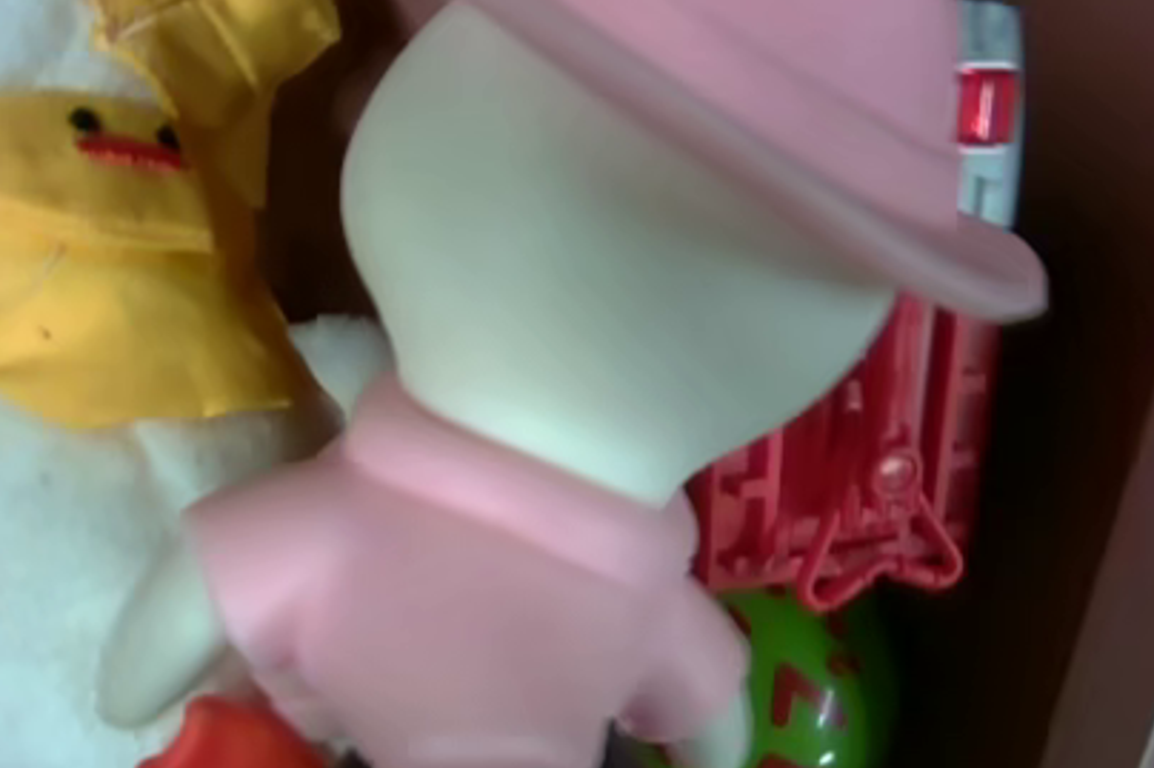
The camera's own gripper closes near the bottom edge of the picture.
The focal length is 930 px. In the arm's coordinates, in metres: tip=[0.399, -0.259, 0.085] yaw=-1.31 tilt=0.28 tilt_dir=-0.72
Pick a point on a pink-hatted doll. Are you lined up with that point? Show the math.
Pink-hatted doll: pixel (401, 580)
Going straight down, the gripper lands at: (493, 758)
Offset right in the picture ≈ -0.008 m
Offset up in the picture ≈ 0.020 m
Picture right, in the arm's axes = (cos(yaw), sin(yaw)) = (cos(-1.31), sin(-1.31)) = (0.258, -0.966)
Picture up, in the arm's axes = (-sin(yaw), cos(yaw)) = (0.966, 0.258)
Move = offset right * picture right + offset up * picture up = -0.008 * (0.258, -0.966) + 0.020 * (0.966, 0.258) = (0.017, 0.013) m
Goal = tip + move = (0.399, -0.259) + (0.017, 0.013) = (0.416, -0.246) m
Distance to move = sqrt(0.017^2 + 0.013^2) = 0.021 m
Lined up (within 0.02 m)? 0.021 >= 0.02, so no
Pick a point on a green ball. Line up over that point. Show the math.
Green ball: pixel (821, 672)
Going straight down, the gripper lands at: (493, 758)
Offset right in the picture ≈ 0.060 m
Offset up in the picture ≈ -0.018 m (as if seen from straight overhead; perspective puts the point's pixel above the landing spot)
Picture right, in the arm's axes = (cos(yaw), sin(yaw)) = (cos(-1.31), sin(-1.31)) = (0.258, -0.966)
Picture up, in the arm's axes = (-sin(yaw), cos(yaw)) = (0.966, 0.258)
Move = offset right * picture right + offset up * picture up = 0.060 * (0.258, -0.966) + (-0.018) * (0.966, 0.258) = (-0.002, -0.063) m
Goal = tip + move = (0.399, -0.259) + (-0.002, -0.063) = (0.397, -0.322) m
Distance to move = sqrt((-0.002)^2 + (-0.063)^2) = 0.063 m
Lined up to begin with (within 0.02 m)? 0.063 >= 0.02, so no
